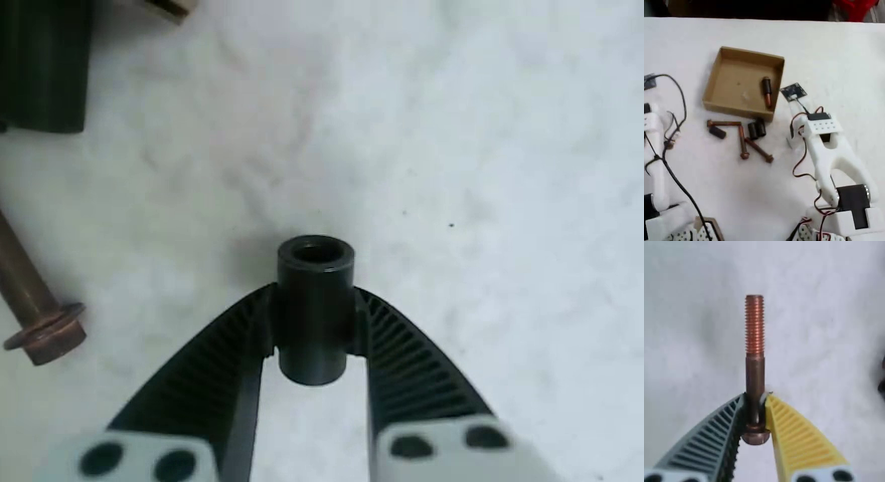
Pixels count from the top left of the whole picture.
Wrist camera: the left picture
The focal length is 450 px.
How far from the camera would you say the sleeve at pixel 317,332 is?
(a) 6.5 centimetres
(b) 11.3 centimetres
b
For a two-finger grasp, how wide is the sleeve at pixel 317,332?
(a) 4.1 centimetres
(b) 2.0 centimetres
b
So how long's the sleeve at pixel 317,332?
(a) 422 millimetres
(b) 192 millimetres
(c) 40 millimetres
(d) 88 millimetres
c
